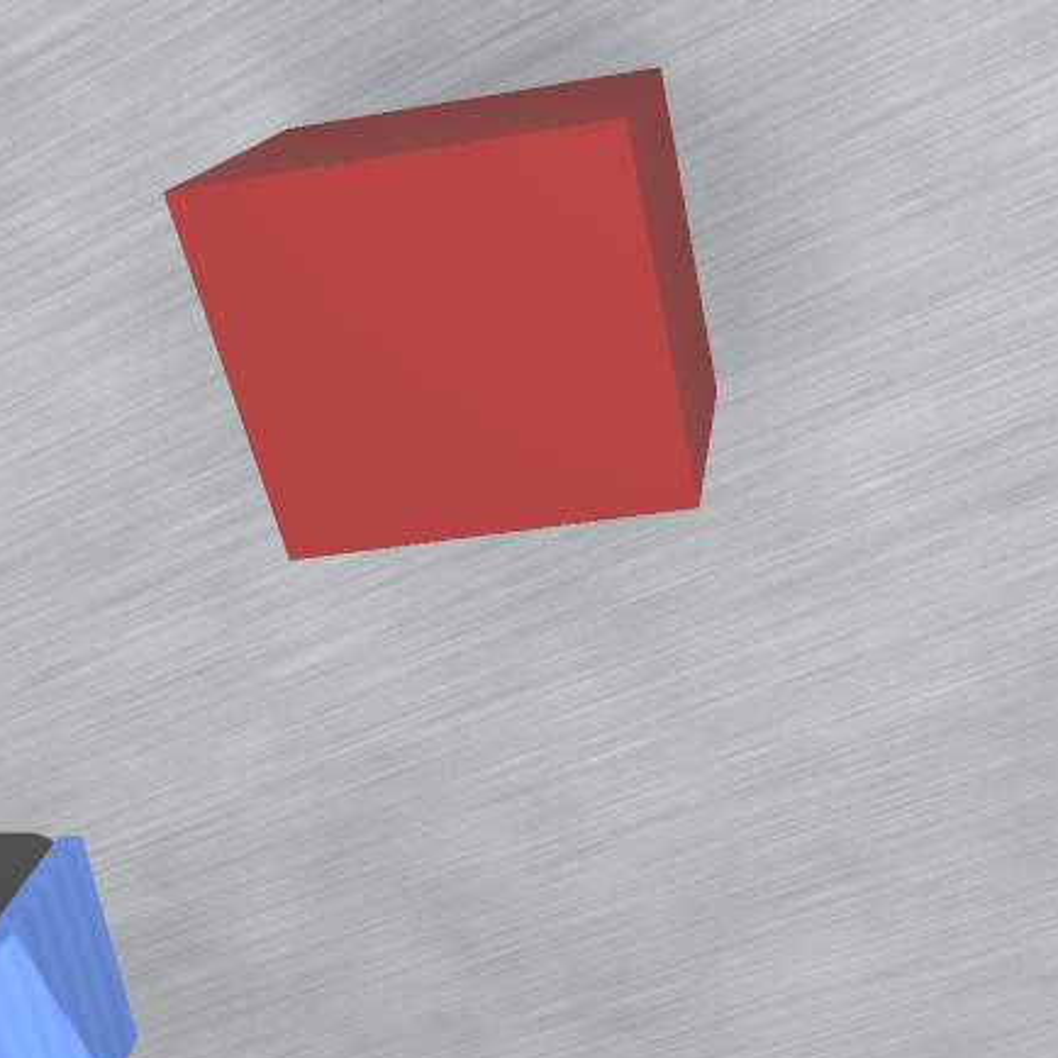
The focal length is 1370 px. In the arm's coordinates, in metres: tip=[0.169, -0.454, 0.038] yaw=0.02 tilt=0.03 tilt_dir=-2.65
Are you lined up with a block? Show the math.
Block: pixel (459, 315)
Spot straight below the gripper: (782, 350)
Offset right in the image: about -0.037 m
Offset up in the image: about 0.018 m
Image right, in the arm's axes = (cos(yaw), sin(yaw)) = (cos(0.02), sin(0.02)) = (1.000, 0.020)
Image up, in the arm's axes = (-sin(yaw), cos(yaw)) = (-0.020, 1.000)
Move = offset right * image right + offset up * image up = -0.037 * (1.000, 0.020) + 0.018 * (-0.020, 1.000) = (-0.037, 0.017) m
Goal = tip + move = (0.169, -0.454) + (-0.037, 0.017) = (0.132, -0.437) m
Length of the move = sqrt((-0.037)^2 + 0.017^2) = 0.041 m
Lined up (within 0.02 m)? 0.041 >= 0.02, so no
